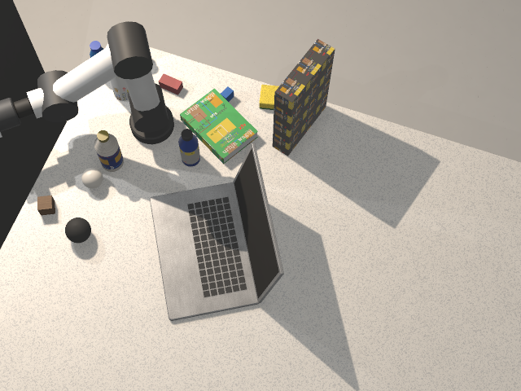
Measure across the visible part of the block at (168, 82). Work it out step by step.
Physical span ≈ 6.9 cm
Endpoints: (159, 79), (182, 89)
Span in pixels = √((182 - 159)² + (89 - 79)²) = 25 px
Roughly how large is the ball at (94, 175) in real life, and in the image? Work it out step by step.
Physical span ≈ 5.6 cm
Endpoints: (85, 185), (100, 170)
Span in pixels = √((100 - 85)² + (185 - 170)²) = 21 px
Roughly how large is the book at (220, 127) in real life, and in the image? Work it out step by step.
Physical span ≈ 19.1 cm
Endpoints: (196, 102), (242, 149)
Span in pixels = √((242 - 196)² + (149 - 102)²) = 66 px
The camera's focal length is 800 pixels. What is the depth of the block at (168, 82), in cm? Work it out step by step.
Distance = focal length · physical span / span in pixels = 800 · 6.9 / 25 = 220.8 cm
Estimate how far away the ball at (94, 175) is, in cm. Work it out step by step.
Distance = focal length · physical span / span in pixels = 800 · 5.6 / 21 = 213.3 cm
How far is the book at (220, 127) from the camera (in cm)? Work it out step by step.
Distance = focal length · physical span / span in pixels = 800 · 19.1 / 66 = 231.5 cm
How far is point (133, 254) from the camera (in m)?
2.084
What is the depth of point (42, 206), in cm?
209.6
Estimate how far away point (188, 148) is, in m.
2.095
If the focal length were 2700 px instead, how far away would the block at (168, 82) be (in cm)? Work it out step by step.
Distance = focal length · physical span / span in pixels = 2700 · 6.9 / 25 = 745.2 cm
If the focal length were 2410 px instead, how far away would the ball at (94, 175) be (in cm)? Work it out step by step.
Distance = focal length · physical span / span in pixels = 2410 · 5.6 / 21 = 642.7 cm
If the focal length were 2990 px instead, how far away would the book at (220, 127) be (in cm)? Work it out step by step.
Distance = focal length · physical span / span in pixels = 2990 · 19.1 / 66 = 865.3 cm
